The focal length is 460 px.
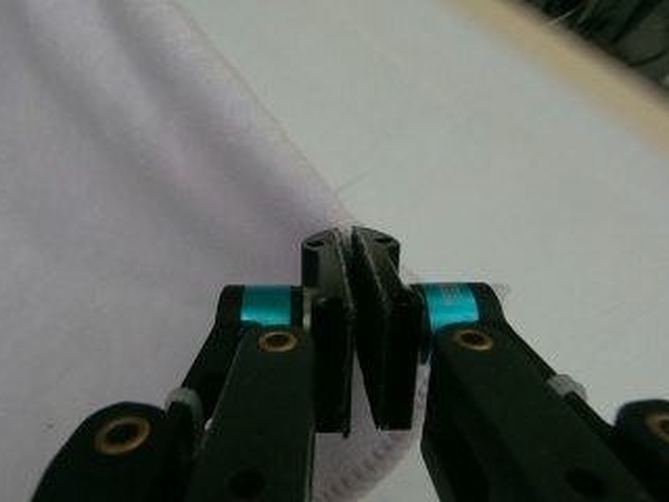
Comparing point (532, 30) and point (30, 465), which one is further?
point (532, 30)

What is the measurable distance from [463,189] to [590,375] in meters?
0.106

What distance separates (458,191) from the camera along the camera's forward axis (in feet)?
0.812

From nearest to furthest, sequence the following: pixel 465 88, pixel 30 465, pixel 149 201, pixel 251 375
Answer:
pixel 251 375, pixel 30 465, pixel 149 201, pixel 465 88

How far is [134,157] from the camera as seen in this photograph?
20.3 cm

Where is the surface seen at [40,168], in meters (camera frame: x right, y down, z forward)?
(-0.146, -0.041, 0.214)

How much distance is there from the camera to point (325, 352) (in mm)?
82

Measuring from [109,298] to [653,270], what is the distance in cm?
25.9

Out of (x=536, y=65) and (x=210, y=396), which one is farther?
(x=536, y=65)

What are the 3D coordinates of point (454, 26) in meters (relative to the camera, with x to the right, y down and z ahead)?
(0.084, -0.159, 0.327)

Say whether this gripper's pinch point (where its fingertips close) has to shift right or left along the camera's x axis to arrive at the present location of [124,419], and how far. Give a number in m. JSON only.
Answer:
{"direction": "left", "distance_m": 0.026}

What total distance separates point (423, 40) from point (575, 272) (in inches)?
7.26

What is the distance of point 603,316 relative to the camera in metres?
0.218

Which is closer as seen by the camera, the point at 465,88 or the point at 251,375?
the point at 251,375

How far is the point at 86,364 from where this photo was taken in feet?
0.582

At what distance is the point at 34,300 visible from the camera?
188 millimetres

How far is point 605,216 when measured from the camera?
25.0 cm

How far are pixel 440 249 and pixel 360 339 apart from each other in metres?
0.141

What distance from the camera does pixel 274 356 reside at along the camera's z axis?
0.067 metres

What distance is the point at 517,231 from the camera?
0.783 ft

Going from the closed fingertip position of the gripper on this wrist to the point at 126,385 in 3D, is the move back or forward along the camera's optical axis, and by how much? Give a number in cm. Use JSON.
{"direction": "forward", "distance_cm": 6.3}

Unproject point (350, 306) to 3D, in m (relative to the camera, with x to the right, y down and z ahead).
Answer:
(0.003, 0.010, 0.083)

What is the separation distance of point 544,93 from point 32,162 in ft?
0.990

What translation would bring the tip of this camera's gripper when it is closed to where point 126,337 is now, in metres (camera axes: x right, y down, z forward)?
(-0.087, 0.030, 0.072)

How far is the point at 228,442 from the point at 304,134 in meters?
0.222

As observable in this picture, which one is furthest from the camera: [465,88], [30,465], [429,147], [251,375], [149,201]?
[465,88]

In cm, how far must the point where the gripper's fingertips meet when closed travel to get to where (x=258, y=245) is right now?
7.5
